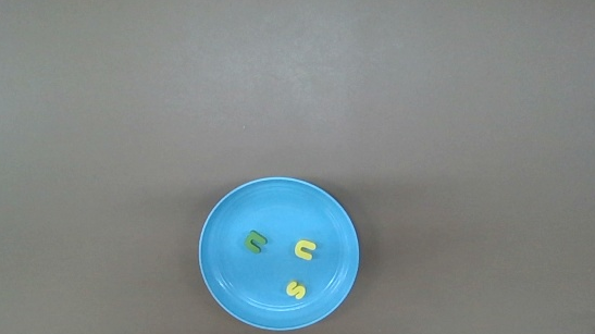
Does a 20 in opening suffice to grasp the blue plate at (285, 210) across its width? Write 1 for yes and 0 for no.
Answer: 1
